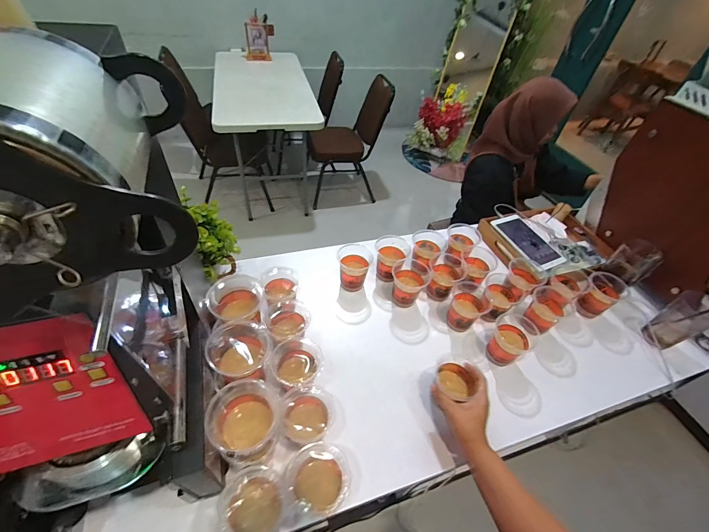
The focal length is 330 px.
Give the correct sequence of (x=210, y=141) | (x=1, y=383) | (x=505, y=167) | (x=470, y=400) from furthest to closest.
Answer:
(x=210, y=141) → (x=505, y=167) → (x=470, y=400) → (x=1, y=383)

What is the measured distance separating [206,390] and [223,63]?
8.184ft

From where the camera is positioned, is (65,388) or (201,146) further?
(201,146)

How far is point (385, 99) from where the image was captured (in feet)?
6.637

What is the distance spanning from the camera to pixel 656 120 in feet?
2.671

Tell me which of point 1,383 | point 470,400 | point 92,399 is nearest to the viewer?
point 1,383

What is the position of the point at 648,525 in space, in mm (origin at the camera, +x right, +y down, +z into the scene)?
(1108, 978, 1229)

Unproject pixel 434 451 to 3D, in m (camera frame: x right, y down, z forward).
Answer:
(0.146, 0.339, 0.597)

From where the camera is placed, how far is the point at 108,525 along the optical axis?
0.491m

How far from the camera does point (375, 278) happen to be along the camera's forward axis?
2.845ft

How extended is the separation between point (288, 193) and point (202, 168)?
0.694 meters

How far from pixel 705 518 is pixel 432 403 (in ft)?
5.000

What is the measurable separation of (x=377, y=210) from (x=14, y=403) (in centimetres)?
224.2

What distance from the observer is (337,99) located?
94.92 inches

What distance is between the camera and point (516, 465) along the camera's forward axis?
134.2 cm

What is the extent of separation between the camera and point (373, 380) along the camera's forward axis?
674 mm

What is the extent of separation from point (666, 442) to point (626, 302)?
1127 millimetres

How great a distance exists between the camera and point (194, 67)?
7.753 feet

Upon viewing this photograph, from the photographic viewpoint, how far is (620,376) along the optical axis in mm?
738

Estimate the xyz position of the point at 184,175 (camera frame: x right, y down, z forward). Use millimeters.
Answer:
(-1310, -700, 2520)

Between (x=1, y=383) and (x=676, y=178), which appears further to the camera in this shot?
(x=676, y=178)

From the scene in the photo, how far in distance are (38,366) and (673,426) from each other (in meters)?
2.197

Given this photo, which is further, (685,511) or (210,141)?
(210,141)
